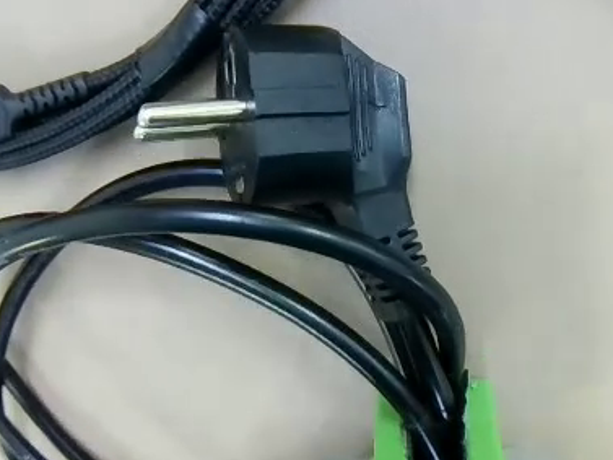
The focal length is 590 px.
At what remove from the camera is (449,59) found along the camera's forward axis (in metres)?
0.13

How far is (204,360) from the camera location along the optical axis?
16.5 centimetres

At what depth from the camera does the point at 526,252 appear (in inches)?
5.54

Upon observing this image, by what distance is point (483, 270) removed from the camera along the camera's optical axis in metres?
0.14

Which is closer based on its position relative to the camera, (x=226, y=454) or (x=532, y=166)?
(x=532, y=166)

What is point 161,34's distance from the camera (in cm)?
12.6

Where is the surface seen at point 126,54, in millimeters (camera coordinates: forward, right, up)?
(140, -46, 45)

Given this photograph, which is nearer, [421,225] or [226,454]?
[421,225]

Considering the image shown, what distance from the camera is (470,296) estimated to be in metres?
0.15

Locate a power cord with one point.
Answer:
[402,262]

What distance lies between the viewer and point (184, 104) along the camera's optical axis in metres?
0.11

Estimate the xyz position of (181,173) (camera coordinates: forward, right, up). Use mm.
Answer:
(140, -30, 14)

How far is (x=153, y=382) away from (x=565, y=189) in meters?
0.13

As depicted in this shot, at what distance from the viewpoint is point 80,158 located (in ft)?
0.50

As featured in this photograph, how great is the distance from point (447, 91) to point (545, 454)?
110 mm

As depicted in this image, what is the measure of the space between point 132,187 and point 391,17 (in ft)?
0.24

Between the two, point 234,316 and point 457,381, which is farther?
point 234,316

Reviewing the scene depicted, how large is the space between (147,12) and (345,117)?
63 mm
